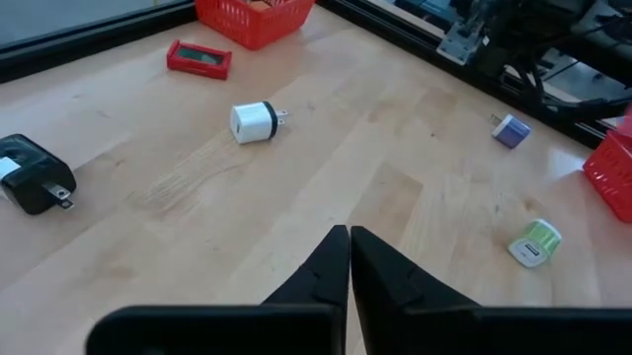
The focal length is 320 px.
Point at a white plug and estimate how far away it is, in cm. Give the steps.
Location: (253, 121)
Endpoints: (255, 103), (261, 140)
Apparent span = √((261 - 255)² + (140 - 103)²) = 37 px
Real span ≈ 3.3 cm
Depth = focal length · real span / apparent span = 320 · 3.3 / 37 = 28.5 cm
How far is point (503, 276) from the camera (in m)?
0.27
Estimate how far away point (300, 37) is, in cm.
45.7
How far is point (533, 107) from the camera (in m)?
0.49
